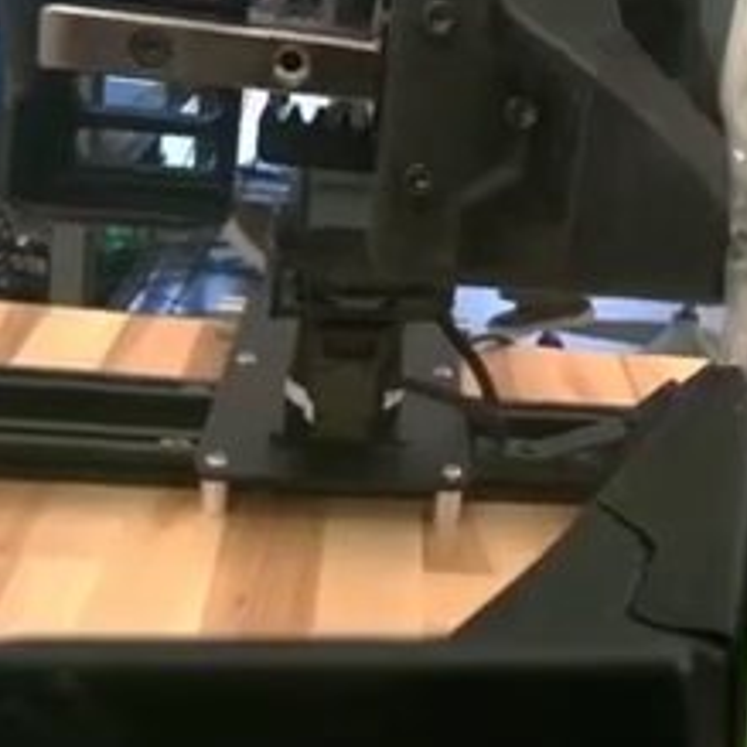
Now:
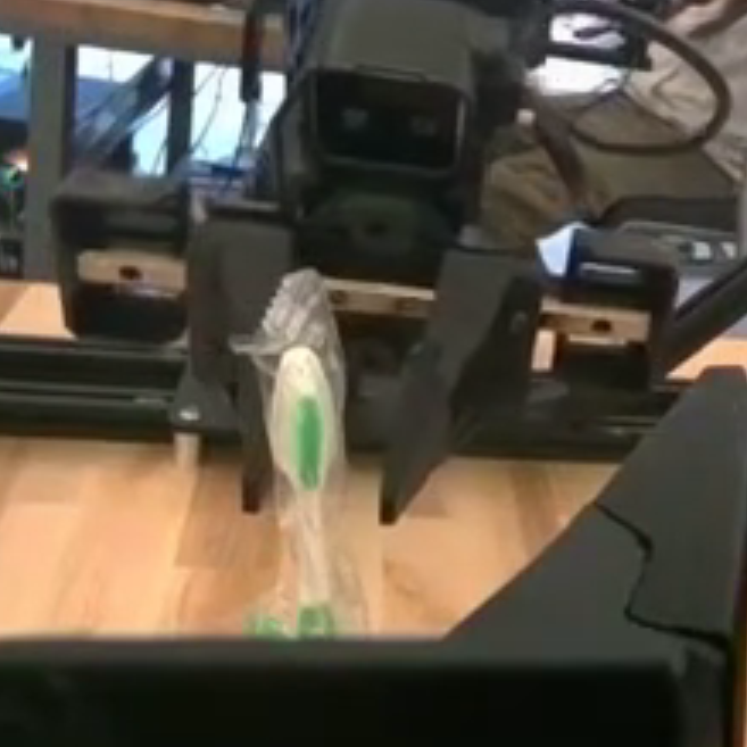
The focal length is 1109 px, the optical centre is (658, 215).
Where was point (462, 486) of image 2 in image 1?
[509, 536]
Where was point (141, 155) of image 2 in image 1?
[171, 155]
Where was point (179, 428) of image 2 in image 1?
[204, 474]
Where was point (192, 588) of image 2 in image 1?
hidden
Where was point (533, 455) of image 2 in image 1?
[583, 498]
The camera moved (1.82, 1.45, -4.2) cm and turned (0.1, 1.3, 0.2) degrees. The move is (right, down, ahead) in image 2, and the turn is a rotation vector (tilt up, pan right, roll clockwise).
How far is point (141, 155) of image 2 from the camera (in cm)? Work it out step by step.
Same point in image 1: (171, 155)
Lens distortion: small
Corrected for the turn = (171, 155) rotated by (-0.1, -1.3, -0.2) degrees = (141, 158)
Disparity in y = 158 - 155 = 3 px, too small to triangulate
Depth ≈ 278.7 cm
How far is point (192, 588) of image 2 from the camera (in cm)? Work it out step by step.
Same point in image 1: hidden, so can't triangulate
Depth ≈ 45.5 cm
